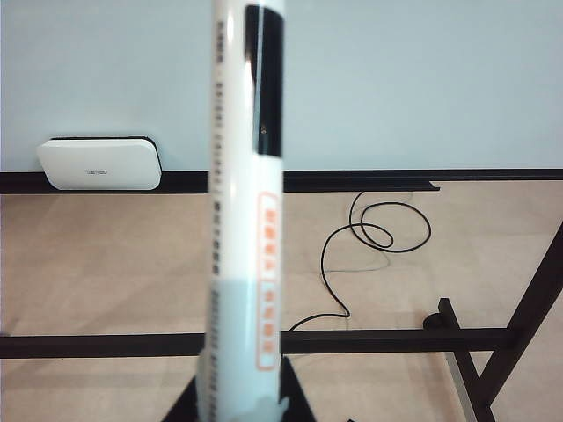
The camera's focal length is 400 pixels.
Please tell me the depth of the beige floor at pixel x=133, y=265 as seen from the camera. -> about 1.33 metres
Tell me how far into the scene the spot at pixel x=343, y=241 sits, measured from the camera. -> about 1.38 metres
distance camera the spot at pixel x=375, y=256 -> about 1.33 metres
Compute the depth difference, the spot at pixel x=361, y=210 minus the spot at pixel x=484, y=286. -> about 0.30 metres
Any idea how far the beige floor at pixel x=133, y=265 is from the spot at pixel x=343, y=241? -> about 0.71 metres
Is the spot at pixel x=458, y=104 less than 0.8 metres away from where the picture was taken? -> yes
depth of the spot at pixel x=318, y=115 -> about 0.44 metres
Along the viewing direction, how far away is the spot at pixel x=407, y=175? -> about 0.49 metres
